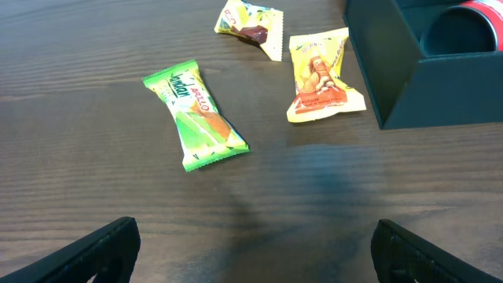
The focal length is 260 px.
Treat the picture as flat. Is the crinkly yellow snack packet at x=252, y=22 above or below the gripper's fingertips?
Above.
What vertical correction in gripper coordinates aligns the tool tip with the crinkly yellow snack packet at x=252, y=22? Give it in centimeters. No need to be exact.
7 cm up.
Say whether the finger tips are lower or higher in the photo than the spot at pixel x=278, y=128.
Lower.
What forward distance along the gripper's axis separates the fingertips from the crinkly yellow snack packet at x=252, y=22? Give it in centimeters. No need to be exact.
25 cm.
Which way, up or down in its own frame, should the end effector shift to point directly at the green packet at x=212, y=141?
Down.
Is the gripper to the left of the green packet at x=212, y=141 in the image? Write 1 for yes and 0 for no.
0
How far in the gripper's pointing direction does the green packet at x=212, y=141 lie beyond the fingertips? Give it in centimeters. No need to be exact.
12 cm.
